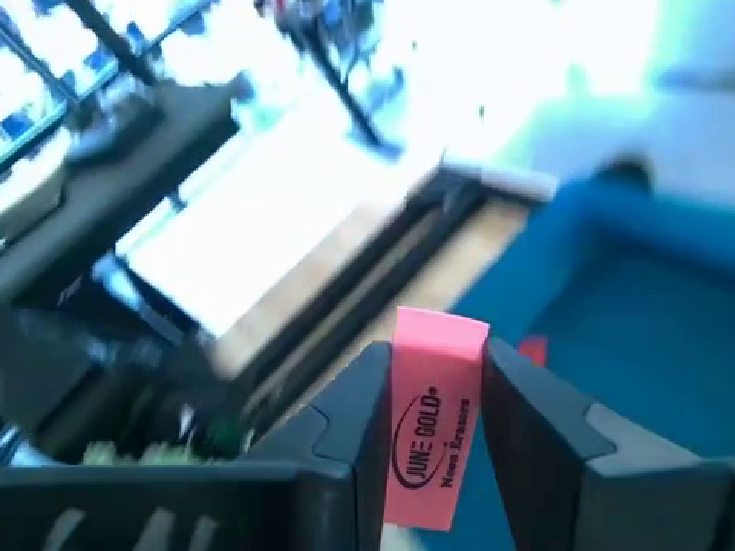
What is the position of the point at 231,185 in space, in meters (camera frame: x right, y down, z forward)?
(-0.820, -0.545, 3.070)

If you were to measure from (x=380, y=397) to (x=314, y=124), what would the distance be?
10.339 ft

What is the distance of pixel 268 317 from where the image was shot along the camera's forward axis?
550 mm

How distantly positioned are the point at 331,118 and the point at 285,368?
2732 millimetres

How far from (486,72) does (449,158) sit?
2.188 meters

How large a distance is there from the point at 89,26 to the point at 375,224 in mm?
709

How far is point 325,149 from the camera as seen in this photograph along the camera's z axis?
9.327 feet

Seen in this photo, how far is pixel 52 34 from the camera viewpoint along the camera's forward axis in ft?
6.971

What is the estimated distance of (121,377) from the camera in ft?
1.192

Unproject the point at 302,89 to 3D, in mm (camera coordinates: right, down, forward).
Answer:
(-410, -1185, 3185)

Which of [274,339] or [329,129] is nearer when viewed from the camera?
[274,339]

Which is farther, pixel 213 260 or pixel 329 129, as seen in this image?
pixel 329 129

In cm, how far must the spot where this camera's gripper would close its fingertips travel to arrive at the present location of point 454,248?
36.4

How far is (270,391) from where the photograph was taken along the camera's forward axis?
46.0 centimetres

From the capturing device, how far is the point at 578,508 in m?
0.061

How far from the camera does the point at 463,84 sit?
2541mm

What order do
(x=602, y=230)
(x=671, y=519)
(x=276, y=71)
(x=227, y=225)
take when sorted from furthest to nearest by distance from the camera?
1. (x=276, y=71)
2. (x=227, y=225)
3. (x=602, y=230)
4. (x=671, y=519)

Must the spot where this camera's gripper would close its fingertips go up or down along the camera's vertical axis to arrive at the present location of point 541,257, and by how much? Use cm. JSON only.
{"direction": "up", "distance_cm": 3.2}

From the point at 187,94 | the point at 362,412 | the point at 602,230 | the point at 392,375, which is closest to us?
the point at 362,412

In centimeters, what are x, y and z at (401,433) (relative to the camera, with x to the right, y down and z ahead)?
(0.7, 3.0, 9.5)

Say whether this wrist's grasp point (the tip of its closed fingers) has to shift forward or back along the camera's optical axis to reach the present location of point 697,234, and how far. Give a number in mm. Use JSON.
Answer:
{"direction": "forward", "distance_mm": 195}

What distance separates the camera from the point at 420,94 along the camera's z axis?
274.6 cm

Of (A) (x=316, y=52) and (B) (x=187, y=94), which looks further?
(A) (x=316, y=52)

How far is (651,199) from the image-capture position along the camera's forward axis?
0.311m

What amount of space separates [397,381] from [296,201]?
8.390 feet

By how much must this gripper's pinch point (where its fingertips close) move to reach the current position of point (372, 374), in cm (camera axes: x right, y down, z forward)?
(-1.5, -0.2, -2.3)

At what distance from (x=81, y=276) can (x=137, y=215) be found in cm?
11.4
